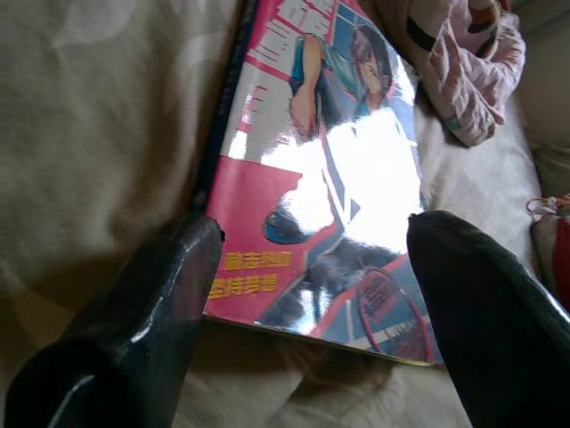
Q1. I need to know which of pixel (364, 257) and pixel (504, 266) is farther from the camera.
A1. pixel (364, 257)

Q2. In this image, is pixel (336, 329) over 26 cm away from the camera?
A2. No

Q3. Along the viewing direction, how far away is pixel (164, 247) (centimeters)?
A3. 7.4

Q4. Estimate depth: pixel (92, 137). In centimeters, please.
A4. 9.9

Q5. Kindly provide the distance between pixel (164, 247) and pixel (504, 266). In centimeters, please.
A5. 6.6

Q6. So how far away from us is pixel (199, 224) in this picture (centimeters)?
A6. 8.9

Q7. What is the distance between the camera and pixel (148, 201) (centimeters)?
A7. 10.7

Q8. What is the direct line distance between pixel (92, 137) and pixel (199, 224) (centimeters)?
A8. 4.1

